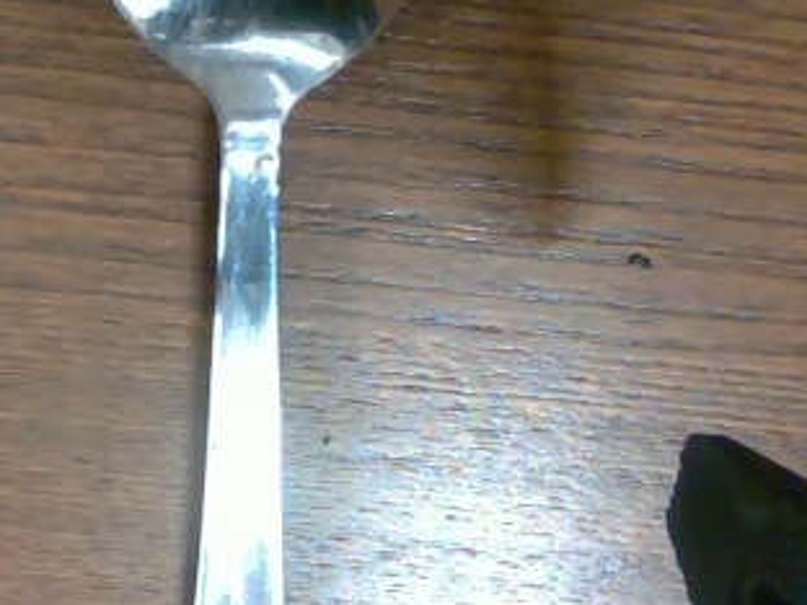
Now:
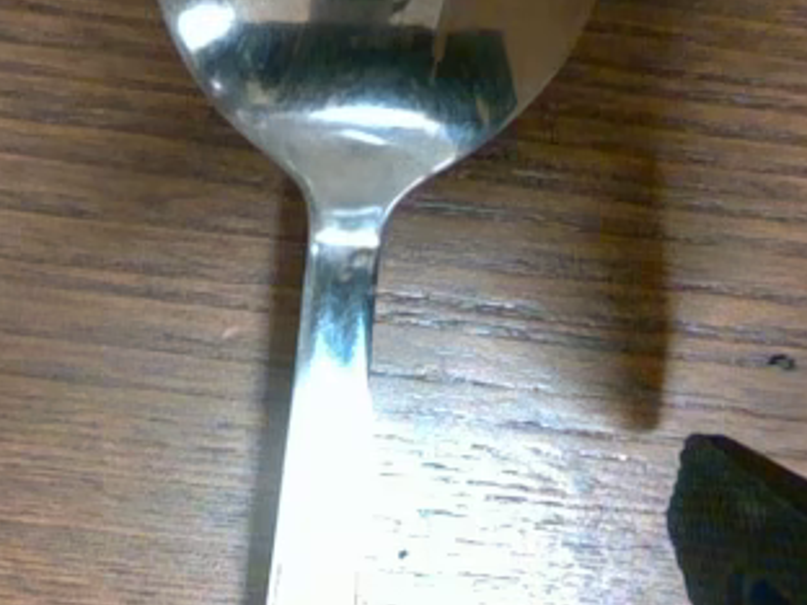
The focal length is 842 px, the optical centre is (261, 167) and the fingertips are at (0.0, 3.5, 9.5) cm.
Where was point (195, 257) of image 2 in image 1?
[137, 177]
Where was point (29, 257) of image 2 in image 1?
out of view
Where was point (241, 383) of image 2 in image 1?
[180, 288]
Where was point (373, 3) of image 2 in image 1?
out of view
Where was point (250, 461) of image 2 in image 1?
[191, 358]
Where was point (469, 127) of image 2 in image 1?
[347, 50]
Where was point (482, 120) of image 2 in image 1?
[357, 43]
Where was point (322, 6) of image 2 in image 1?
out of view
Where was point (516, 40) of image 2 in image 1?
out of view
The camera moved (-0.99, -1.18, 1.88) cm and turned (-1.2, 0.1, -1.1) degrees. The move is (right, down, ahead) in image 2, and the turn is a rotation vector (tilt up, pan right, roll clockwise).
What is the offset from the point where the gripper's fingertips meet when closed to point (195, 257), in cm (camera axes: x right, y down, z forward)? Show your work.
Same point in image 1: (137, 177)
Lens distortion: small
Without the rotation = (137, 177) rotated by (1.2, -0.1, 1.1) degrees = (135, 157)
Disparity in y = 157 - 257 = -100 px
Pixels from centre = 157 - 167 = -10 px
Depth = (focal length × move down - pixels from centre × move ahead) / disparity = (842 × (-1.18) - (-10) × 1.88) / (-100) = (-993.56 - (-18.8)) / (-100) = -974.76 / (-100) = 9.7 cm
Right of the camera = (x - centre x) × depth / focal length = (195 - 261) × 9.7 / 842 = -0.8 cm
Down from the camera = (y - centre y) × depth / focal length = (257 - 167) × 9.7 / 842 = 1.0 cm
From the fingertips = (right, down, depth) - fingertips = (-0.8, 1.0, 9.7) - (0.0, 3.5, 9.5) = (-0.8, -2.5, 0.2) cm
Between the fingers? no
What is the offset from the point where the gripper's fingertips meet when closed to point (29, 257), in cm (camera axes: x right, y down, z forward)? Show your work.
Same point in image 1: out of view, so can't triangulate
Depth ≈ 9.8 cm
Right of the camera = (x - centre x) × depth / focal length = (29 - 261) × 9.8 / 842 = -2.7 cm
Down from the camera = (y - centre y) × depth / focal length = (257 - 167) × 9.8 / 842 = 1.0 cm
From the fingertips = (right, down, depth) - fingertips = (-2.7, 1.0, 9.8) - (0.0, 3.5, 9.5) = (-2.7, -2.5, 0.3) cm
Between the fingers? no
